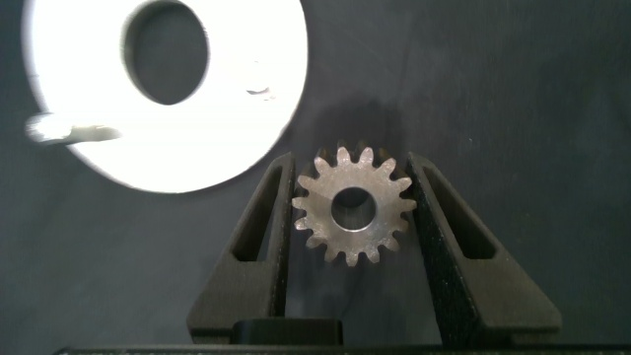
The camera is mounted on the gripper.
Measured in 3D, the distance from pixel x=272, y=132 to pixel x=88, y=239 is 5.0 inches.
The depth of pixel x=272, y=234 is 3.3 inches.
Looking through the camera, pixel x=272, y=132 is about 6.2 inches away.
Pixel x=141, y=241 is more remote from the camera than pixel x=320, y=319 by 4.7 inches.
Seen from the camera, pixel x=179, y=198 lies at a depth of 6.8 inches.
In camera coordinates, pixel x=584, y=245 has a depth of 6.2 inches.
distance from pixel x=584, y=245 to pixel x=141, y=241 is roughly 9.1 inches
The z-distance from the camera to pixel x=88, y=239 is 7.2 inches.
